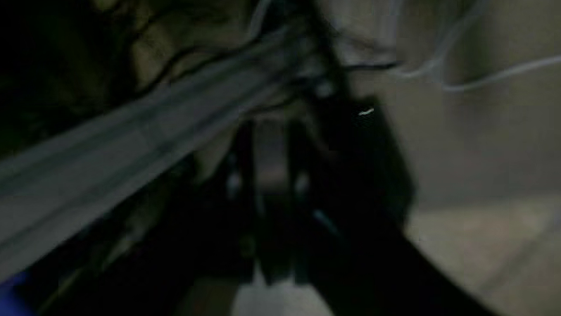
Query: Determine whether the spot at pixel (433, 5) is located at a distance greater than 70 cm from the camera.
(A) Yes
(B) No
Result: B
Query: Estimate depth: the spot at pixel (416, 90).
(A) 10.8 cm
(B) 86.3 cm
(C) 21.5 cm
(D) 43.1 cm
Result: D
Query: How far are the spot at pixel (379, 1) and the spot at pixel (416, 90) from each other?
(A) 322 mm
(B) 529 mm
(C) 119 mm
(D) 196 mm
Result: C
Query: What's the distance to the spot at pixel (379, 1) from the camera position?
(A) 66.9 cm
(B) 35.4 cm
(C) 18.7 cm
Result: B
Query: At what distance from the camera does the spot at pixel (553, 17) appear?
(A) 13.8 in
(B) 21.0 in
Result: A
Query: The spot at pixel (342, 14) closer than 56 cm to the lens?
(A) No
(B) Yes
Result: B
